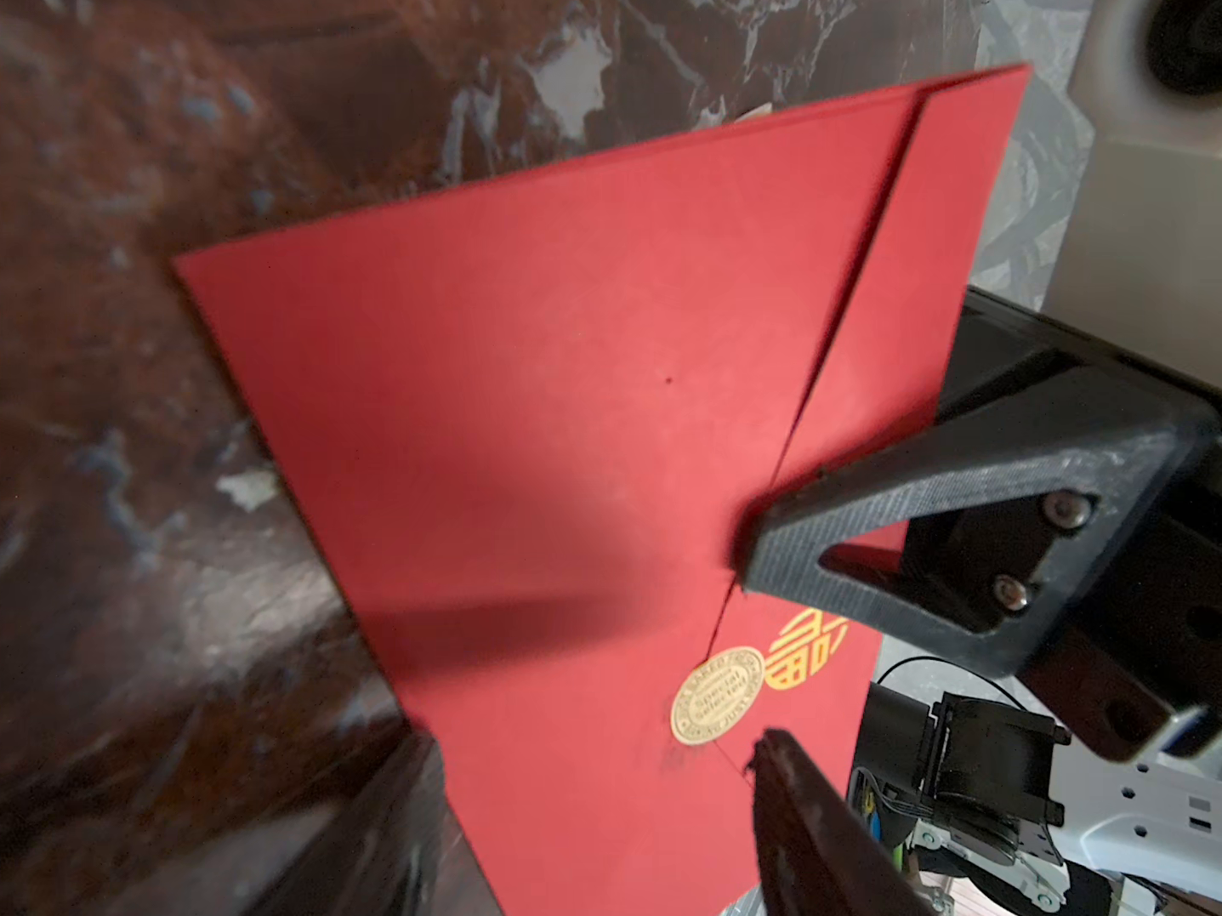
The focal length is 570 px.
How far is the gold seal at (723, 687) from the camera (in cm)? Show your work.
Real size ~ 2.5 cm
Edge pixels: (676, 736), (760, 651)
Size in pixels = sqrt((760 - 676)**2 + (736 - 651)**2) = 120 px
Distance = focal length * real size / size in pixels = 570 * 2.5 / 120 = 11.9 cm
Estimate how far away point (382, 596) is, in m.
0.08
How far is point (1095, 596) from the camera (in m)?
0.12
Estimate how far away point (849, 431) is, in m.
0.10
